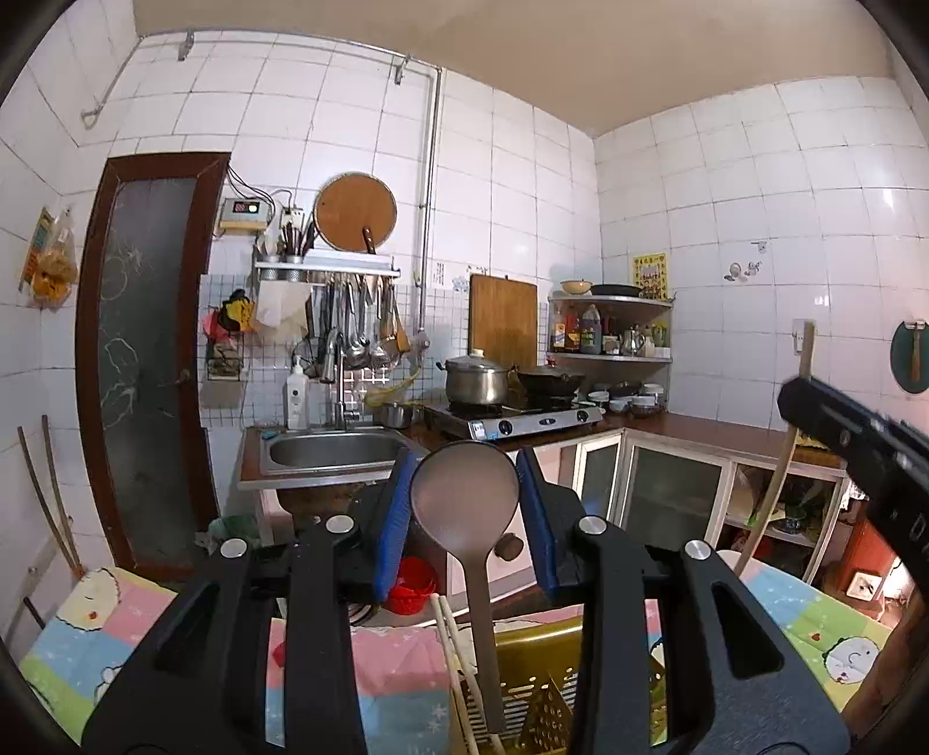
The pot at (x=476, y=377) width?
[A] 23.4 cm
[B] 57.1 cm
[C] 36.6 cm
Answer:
A
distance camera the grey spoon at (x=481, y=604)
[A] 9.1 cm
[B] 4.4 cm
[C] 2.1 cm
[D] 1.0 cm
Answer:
A
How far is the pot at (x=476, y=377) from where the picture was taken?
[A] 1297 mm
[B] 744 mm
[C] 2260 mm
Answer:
A
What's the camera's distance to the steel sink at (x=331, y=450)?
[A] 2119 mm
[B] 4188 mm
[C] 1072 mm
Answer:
C
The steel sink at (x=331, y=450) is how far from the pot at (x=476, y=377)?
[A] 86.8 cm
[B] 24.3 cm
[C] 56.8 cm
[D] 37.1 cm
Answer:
C
